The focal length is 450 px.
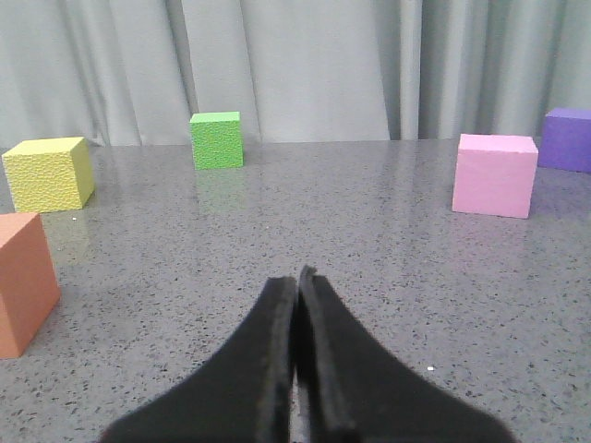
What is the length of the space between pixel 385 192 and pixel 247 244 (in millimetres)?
175

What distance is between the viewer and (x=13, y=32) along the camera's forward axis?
645 mm

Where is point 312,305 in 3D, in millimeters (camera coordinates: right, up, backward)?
(4, -23, -100)

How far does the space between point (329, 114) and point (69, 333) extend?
1.638ft

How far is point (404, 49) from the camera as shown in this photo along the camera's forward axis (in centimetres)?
65.3

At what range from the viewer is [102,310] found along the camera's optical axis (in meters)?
0.289

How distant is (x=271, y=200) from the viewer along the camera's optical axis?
461 millimetres

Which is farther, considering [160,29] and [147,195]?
[160,29]

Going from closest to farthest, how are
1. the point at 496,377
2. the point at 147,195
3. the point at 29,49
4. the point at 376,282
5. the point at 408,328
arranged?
the point at 496,377, the point at 408,328, the point at 376,282, the point at 147,195, the point at 29,49

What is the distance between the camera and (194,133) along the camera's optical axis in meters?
0.551

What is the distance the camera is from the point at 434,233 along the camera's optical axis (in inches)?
14.76

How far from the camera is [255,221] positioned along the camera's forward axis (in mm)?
410

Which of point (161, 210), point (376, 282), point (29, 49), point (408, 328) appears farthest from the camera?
point (29, 49)

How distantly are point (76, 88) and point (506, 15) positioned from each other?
63.4 cm

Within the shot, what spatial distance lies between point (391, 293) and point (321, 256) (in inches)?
2.71

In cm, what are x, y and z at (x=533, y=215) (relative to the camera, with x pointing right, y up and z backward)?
(21.0, -1.3, -40.4)

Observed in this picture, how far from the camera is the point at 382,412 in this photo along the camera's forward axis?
2.40 inches

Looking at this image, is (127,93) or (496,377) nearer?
(496,377)

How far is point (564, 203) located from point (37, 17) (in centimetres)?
70.1

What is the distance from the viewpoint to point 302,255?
348 mm

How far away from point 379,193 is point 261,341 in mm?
400

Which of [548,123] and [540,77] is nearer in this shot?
[548,123]

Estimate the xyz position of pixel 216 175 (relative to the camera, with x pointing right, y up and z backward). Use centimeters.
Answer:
(-9.7, 3.1, -54.8)
